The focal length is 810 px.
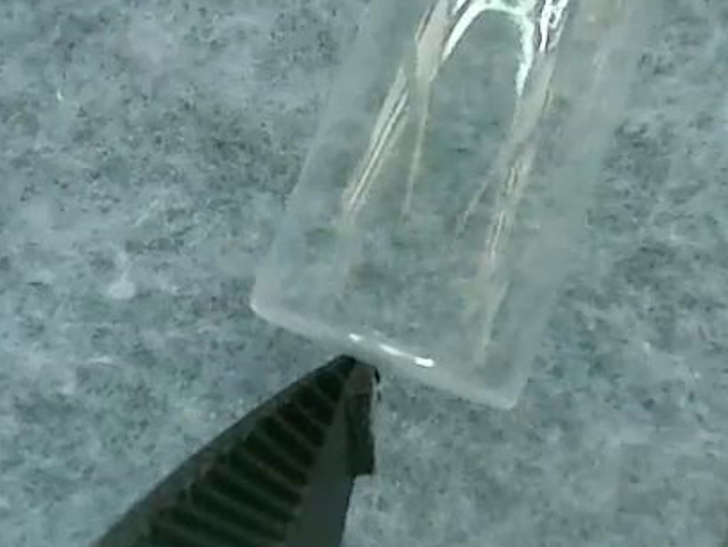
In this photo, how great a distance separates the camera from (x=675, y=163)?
0.136 metres

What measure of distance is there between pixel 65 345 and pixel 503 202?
0.263 ft

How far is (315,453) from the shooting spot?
10.8cm

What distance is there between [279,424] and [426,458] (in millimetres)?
35

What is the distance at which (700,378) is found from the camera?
13.2cm

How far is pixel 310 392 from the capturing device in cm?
11.7

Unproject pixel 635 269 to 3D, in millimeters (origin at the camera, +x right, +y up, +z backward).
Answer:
(46, 1, -135)

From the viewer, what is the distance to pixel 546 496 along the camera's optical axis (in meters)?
0.133

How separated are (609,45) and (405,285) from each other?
5.5cm

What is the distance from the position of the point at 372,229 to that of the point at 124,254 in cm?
4.4

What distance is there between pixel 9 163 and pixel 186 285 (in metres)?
0.040

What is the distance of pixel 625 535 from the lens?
5.17 inches

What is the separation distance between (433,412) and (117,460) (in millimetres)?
55

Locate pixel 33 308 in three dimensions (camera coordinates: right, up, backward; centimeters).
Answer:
(-5.8, -0.6, -14.5)

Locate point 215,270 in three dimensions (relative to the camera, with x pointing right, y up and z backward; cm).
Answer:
(-2.6, 0.1, -14.3)

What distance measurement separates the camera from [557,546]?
0.133 meters

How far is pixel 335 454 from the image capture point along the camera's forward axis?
0.113 m

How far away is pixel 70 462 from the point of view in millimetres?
142
